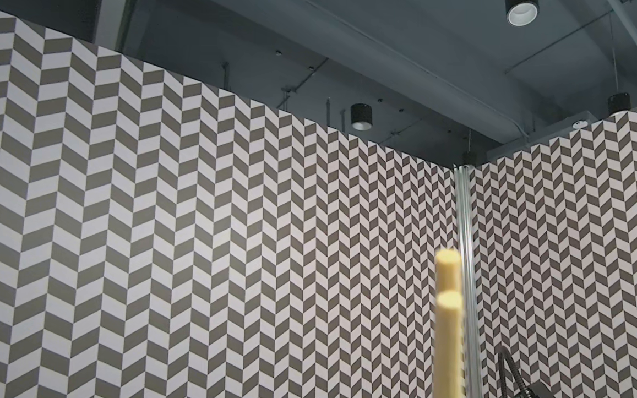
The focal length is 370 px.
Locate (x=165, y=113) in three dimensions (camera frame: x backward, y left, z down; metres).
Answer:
(-0.649, 0.208, -0.111)

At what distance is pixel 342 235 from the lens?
75.1 cm

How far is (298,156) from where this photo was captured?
0.737m

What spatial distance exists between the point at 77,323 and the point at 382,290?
1.572ft

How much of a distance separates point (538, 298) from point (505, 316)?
9.7cm

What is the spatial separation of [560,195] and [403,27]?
196.6 cm

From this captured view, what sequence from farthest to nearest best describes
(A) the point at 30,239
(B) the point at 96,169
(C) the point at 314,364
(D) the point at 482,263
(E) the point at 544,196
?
(D) the point at 482,263 → (E) the point at 544,196 → (C) the point at 314,364 → (B) the point at 96,169 → (A) the point at 30,239

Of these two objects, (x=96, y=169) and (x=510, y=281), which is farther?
(x=510, y=281)

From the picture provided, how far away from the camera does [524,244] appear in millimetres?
759

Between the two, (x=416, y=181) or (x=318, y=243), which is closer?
(x=318, y=243)

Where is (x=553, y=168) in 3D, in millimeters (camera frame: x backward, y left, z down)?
(-723, -516, -70)

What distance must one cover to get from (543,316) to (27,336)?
2.727ft

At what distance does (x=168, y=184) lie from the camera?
0.639 metres

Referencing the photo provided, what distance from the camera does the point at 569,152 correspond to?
0.696 m

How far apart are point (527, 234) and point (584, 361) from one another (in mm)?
279

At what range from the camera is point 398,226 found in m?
0.822

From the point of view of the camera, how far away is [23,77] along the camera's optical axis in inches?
23.26

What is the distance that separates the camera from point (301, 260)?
703mm

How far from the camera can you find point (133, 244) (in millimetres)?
605

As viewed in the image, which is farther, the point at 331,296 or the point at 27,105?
the point at 331,296

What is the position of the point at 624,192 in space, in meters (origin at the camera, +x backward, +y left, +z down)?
(-0.589, -0.582, -0.019)

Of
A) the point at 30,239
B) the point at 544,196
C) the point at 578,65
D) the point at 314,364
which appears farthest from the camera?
the point at 578,65

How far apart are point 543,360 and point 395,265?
1.250ft
